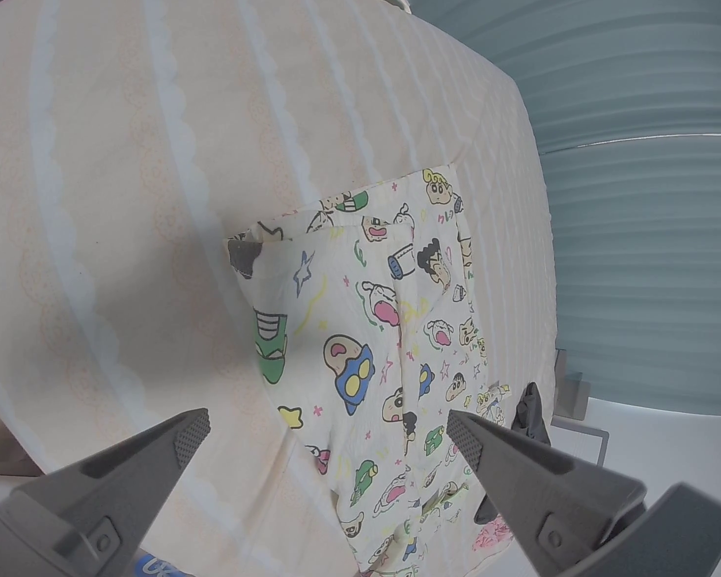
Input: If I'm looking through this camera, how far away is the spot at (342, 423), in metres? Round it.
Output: It's about 0.17m away.
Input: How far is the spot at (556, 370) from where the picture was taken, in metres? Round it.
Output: 1.51m.
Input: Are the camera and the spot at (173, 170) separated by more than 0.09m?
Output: Yes.
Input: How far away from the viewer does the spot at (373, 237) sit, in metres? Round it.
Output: Its depth is about 0.21m.
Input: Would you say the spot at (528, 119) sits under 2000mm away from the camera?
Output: Yes.
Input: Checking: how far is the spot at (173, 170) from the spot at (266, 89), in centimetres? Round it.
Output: Around 10cm.
